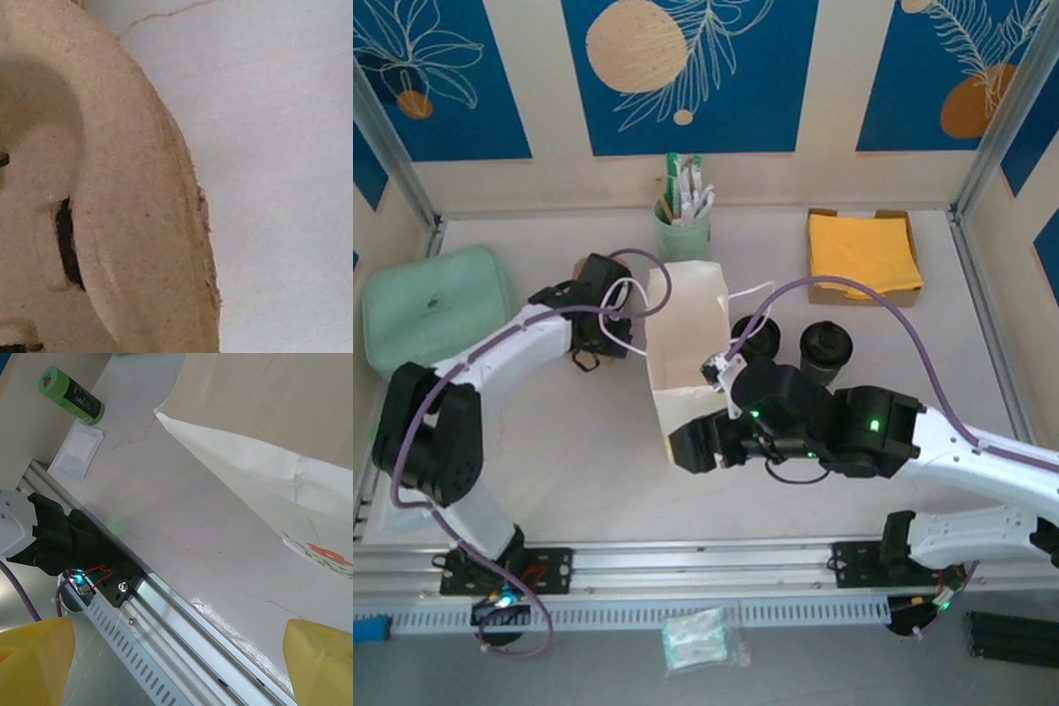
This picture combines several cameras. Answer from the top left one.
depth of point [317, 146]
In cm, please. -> It's about 17.6 centimetres away.
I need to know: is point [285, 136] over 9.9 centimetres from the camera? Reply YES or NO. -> YES
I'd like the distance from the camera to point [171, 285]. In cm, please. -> It's 9.1 centimetres away.
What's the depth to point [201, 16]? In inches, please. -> Close to 7.0 inches.
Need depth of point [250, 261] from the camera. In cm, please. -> That's 17.7 centimetres.
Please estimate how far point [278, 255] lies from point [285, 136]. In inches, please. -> Close to 1.4 inches.
